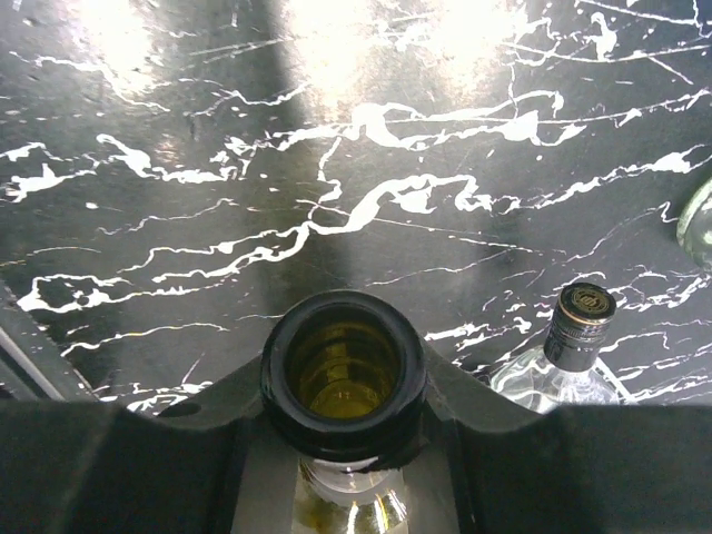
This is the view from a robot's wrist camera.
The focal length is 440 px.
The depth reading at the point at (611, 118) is 21.9 cm.
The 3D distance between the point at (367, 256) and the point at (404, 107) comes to 8.2 cm.
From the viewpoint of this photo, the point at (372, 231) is 23.1 cm away.
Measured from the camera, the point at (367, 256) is 24.1 cm away.
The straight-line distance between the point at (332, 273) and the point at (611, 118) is 16.5 cm.
